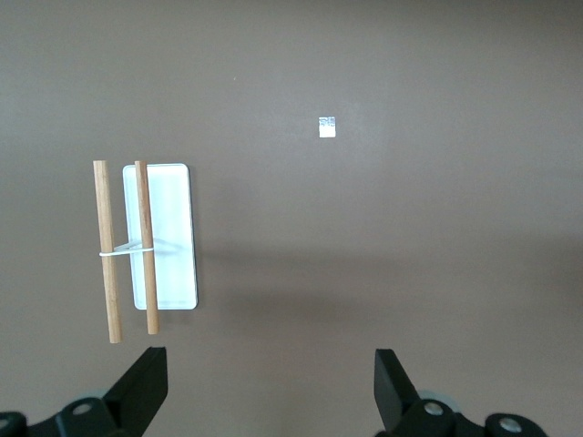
Along the approach direction, how far must the gripper still advance to reach the small pale square at (329, 127)?
about 394 mm
Q: lateral offset of the small pale square at (329, 127) from the end effector's fingertips.
right 63 mm
